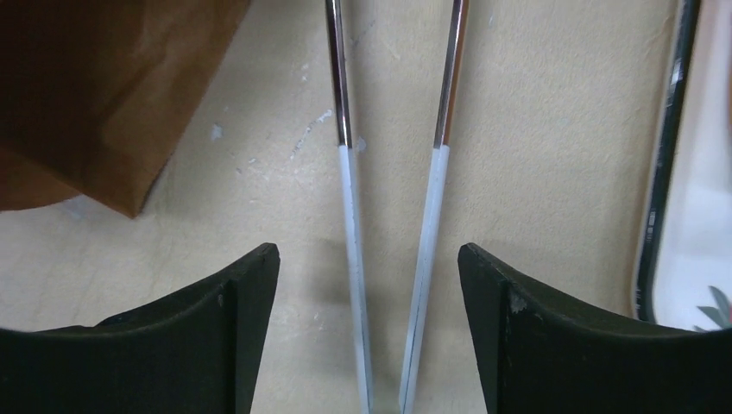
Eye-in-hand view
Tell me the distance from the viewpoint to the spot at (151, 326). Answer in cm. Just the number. 6.9
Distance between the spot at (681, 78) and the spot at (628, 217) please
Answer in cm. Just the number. 6.0
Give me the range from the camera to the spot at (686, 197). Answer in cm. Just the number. 16.2
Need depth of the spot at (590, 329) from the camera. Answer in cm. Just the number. 6.6
